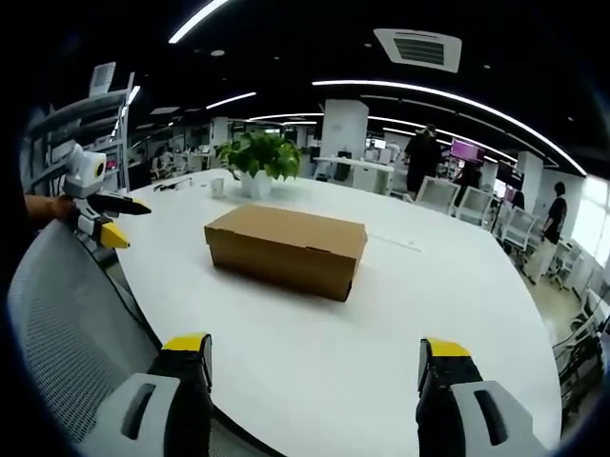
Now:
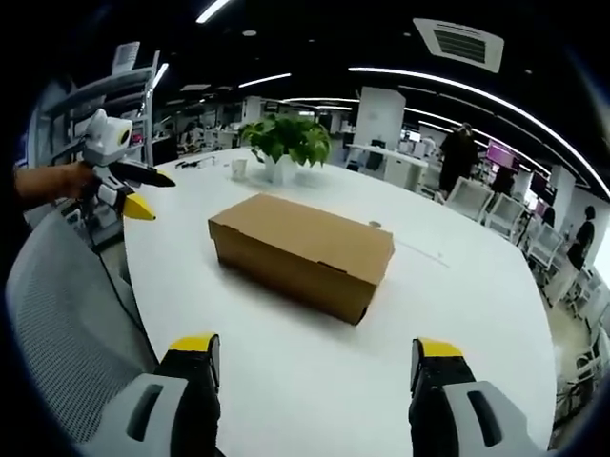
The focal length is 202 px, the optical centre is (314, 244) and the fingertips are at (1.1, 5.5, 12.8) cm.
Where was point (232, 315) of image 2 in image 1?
[230, 307]
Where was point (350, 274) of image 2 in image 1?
[333, 253]
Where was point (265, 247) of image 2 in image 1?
[258, 242]
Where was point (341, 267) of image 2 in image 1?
[325, 248]
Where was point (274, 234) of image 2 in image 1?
[265, 231]
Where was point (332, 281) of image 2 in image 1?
[318, 264]
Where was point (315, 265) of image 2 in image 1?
[303, 250]
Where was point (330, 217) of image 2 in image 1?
[310, 216]
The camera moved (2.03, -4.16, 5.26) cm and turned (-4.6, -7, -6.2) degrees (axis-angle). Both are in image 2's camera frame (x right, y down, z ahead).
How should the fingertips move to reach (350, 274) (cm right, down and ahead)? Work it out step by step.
In image 1: (333, 253)
Lens distortion: small
With the camera's turn undone = (333, 253) rotated by (4.6, 7, 6.2) degrees = (358, 240)
Shift in y = 240 - 274 = -34 px
Pixels from centre = 240 - 244 = -4 px
Depth = (focal length * move down - pixels from centre * move ahead) / shift = (202 * (-4.16) - (-4) * 5.26) / (-34) = (-840.32 - (-21.04)) / (-34) = -819.28 / (-34) = 24.1 cm
Right of the camera ~ 4.4 cm
Down from the camera ~ 3.7 cm
From the fingertips = (right, down, depth) - fingertips = (4.4, 3.7, 24.1) - (1.1, 5.5, 12.8) = (3.3, -1.8, 11.3) cm
Between the fingers? no
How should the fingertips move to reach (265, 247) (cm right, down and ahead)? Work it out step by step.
In image 1: (258, 242)
Lens distortion: small
With the camera's turn undone = (258, 242) rotated by (4.6, 7, 6.2) degrees = (285, 221)
Shift in y = 221 - 247 = -26 px
Pixels from centre = 221 - 244 = -23 px
Depth = (focal length * move down - pixels from centre * move ahead) / shift = (202 * (-4.16) - (-23) * 5.26) / (-26) = (-840.32 - (-120.98)) / (-26) = -719.34 / (-26) = 27.7 cm
Right of the camera = (x - centre x) * depth / focal length = (265 - 314) * 27.7 / 202 = -6.7 cm
Down from the camera = (y - centre y) * depth / focal length = (247 - 244) * 27.7 / 202 = 0.4 cm
From the fingertips = (right, down, depth) - fingertips = (-6.7, 0.4, 27.7) - (1.1, 5.5, 12.8) = (-7.8, -5.1, 14.9) cm
Between the fingers? no
